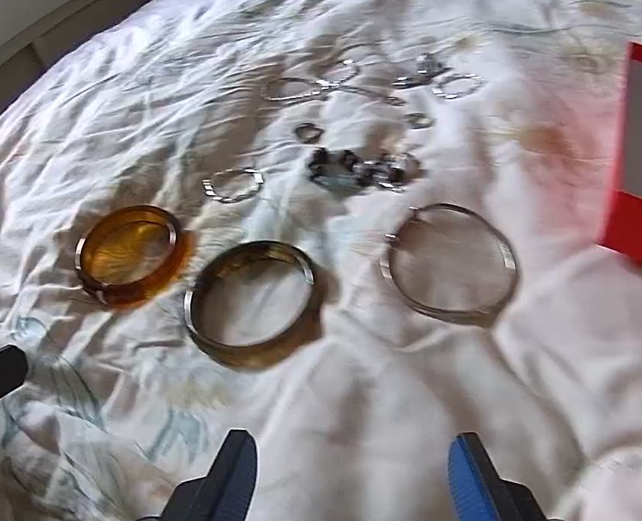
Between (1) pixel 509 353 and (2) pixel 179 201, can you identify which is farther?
(2) pixel 179 201

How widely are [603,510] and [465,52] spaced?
15.08 inches

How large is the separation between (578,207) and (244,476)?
0.232 metres

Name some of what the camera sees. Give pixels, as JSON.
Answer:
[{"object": "amber bangle", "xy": [132, 253]}, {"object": "thin silver hoop", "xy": [449, 263]}, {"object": "grey-brown bangle", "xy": [252, 304]}, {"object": "dark beaded bracelet", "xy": [364, 170]}]

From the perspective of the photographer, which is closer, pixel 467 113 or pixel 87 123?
pixel 467 113

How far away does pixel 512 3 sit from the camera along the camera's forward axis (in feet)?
1.587

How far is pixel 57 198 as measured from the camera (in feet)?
1.170

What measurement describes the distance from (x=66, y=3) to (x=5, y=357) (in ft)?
5.777

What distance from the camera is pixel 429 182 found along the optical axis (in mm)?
270

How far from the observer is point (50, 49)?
1.358 meters

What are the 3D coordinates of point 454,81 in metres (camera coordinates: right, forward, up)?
(0.109, 0.358, 0.153)

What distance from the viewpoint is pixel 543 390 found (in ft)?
0.568

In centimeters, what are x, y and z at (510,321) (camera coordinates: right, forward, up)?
(8.9, 20.2, -2.7)

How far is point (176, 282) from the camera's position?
0.859ft

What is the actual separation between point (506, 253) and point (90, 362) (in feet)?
0.759

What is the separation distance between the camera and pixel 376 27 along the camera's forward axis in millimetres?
449

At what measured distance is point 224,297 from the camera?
25.0 cm

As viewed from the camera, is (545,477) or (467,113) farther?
(467,113)
